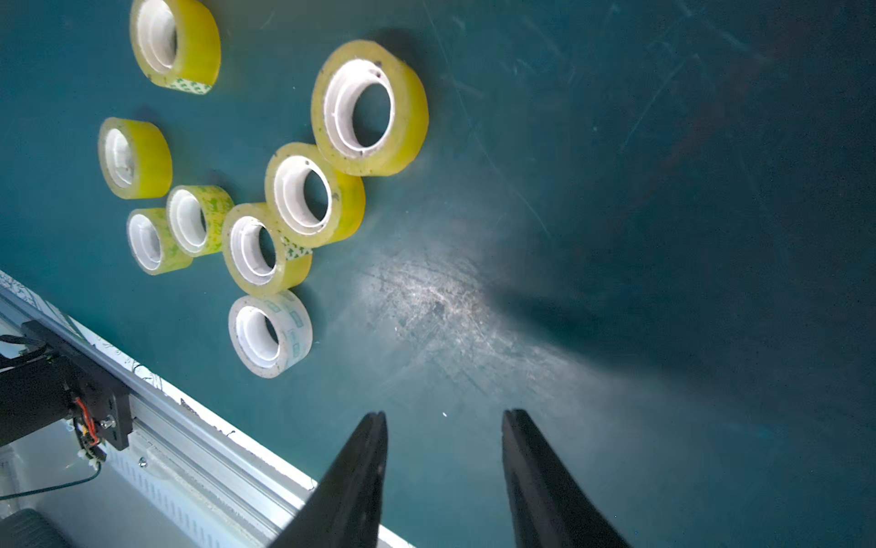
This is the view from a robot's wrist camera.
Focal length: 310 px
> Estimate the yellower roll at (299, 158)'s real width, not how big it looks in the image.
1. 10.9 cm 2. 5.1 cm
2. 5.1 cm
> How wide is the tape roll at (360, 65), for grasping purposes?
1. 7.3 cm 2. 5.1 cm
2. 5.1 cm
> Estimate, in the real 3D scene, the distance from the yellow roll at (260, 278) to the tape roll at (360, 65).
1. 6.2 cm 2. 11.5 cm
2. 11.5 cm
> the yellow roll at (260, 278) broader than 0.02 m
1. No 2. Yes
2. Yes
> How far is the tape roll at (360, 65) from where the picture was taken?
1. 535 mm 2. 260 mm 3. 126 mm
3. 126 mm
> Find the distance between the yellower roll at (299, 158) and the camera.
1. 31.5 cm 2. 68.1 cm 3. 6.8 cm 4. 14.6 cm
4. 14.6 cm
